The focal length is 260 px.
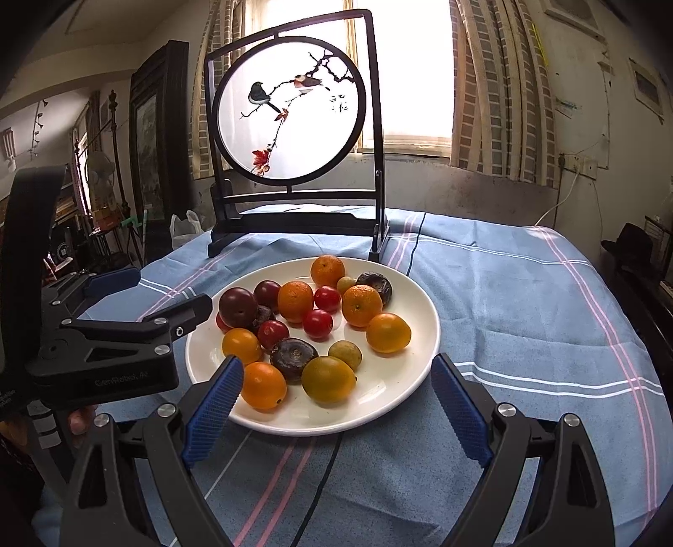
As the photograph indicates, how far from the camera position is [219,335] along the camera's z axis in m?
0.264

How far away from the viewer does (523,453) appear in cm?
4.8

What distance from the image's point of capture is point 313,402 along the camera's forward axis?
0.196 meters

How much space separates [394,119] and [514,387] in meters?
1.097

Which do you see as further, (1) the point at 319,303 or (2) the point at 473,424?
(1) the point at 319,303

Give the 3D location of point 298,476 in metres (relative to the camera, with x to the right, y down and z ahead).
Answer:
(-0.028, 0.134, 0.146)

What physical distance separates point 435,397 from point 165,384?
197 millimetres

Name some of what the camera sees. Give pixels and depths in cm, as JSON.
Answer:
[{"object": "white plate", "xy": [404, 370], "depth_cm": 21.4}, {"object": "black-framed round screen", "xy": [290, 109], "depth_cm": 37.2}]

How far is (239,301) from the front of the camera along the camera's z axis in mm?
235

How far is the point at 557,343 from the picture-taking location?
21.7 centimetres

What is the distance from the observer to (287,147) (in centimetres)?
41.2

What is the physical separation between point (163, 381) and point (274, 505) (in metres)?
0.119

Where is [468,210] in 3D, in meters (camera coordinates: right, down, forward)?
(0.551, -0.322, 0.965)

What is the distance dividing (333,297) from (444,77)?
1.083 m

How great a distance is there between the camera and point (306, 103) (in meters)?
0.362

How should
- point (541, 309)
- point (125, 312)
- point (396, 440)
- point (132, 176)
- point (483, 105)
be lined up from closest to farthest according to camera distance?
point (396, 440)
point (541, 309)
point (125, 312)
point (483, 105)
point (132, 176)

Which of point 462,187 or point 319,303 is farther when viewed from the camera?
point 462,187

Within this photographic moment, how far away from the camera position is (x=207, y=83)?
0.359 metres
